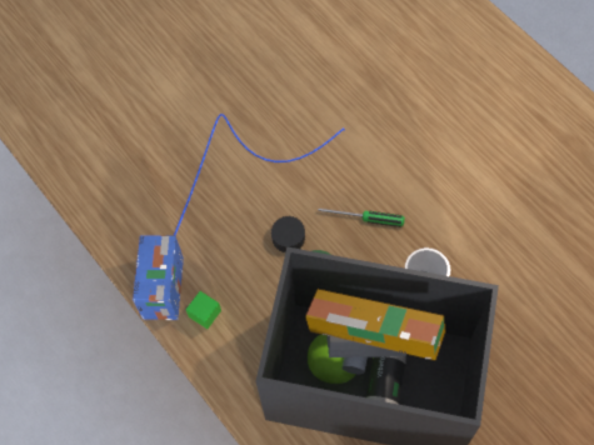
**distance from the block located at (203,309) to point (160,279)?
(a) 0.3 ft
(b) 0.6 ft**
(a) 0.3 ft

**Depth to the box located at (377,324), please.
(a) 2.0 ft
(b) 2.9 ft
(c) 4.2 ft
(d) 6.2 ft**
(c) 4.2 ft

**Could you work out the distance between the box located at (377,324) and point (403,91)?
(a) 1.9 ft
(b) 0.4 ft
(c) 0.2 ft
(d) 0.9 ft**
(a) 1.9 ft

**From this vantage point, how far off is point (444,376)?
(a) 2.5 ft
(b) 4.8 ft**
(b) 4.8 ft

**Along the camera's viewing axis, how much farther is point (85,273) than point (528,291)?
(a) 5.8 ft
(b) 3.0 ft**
(b) 3.0 ft

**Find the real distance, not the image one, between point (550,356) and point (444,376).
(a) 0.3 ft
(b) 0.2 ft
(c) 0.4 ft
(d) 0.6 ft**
(d) 0.6 ft

